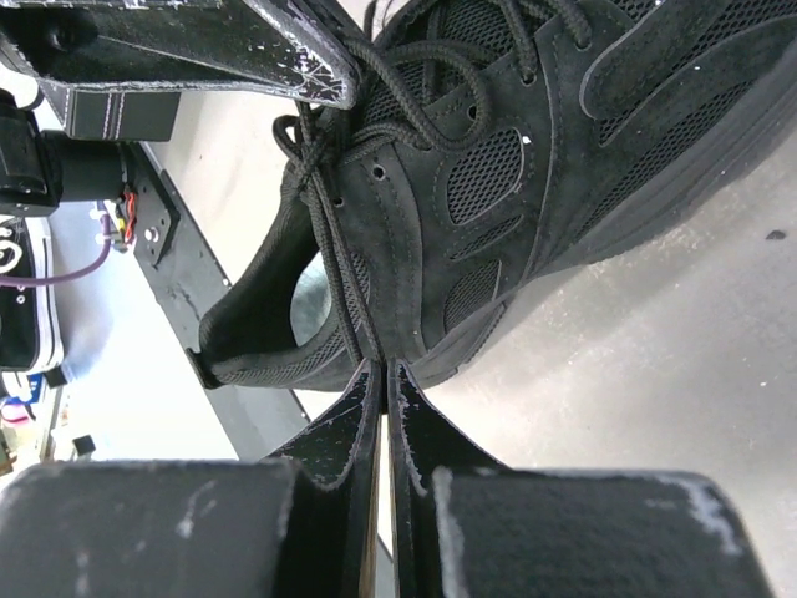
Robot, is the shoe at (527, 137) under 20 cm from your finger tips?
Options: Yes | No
Yes
